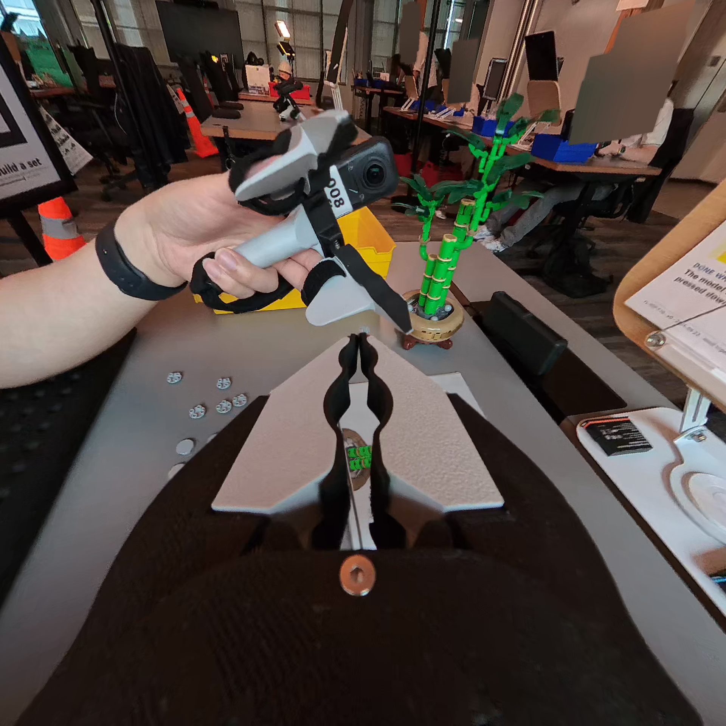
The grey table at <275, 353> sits 411 mm from the camera.
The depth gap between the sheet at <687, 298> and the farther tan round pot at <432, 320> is 157 mm.
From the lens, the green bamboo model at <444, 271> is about 370 mm away.
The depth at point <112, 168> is 3035 mm.
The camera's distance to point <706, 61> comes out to 4429 mm.
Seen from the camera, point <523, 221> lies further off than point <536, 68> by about 427 mm.
